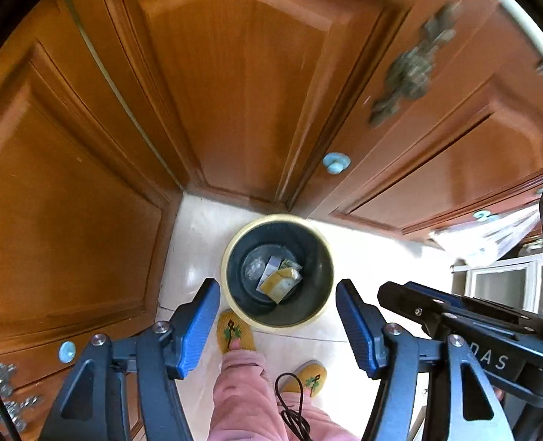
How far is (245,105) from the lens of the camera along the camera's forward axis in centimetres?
25.2

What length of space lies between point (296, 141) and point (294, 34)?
0.540ft

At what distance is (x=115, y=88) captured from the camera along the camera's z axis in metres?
0.231

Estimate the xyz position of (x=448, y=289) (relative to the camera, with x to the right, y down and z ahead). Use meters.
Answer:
(0.735, 0.283, 0.709)

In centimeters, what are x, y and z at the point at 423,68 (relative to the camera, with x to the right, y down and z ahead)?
(12.4, -12.6, 12.5)

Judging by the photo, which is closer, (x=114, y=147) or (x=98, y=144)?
(x=98, y=144)

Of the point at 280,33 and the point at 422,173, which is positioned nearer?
the point at 280,33

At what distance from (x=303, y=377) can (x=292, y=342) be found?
0.119 m

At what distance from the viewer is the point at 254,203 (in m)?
0.614

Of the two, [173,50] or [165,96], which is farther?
[165,96]

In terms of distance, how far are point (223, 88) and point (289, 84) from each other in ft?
0.254

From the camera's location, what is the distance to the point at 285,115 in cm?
25.3

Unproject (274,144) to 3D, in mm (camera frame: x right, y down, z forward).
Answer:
(4, -111, 320)

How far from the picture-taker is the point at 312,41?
5.71 inches

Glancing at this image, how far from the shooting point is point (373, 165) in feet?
1.030

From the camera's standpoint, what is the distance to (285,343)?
2.016ft

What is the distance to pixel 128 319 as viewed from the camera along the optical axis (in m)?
0.408

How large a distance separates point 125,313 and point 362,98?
0.563 m

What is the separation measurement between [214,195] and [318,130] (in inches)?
16.76

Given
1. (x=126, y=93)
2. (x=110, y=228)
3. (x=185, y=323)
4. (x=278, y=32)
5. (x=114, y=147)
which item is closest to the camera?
(x=185, y=323)

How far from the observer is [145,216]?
462 mm

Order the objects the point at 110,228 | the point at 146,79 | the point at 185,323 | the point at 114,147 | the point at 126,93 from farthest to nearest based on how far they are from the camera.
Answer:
the point at 110,228, the point at 114,147, the point at 126,93, the point at 146,79, the point at 185,323

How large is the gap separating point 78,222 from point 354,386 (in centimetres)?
88.0
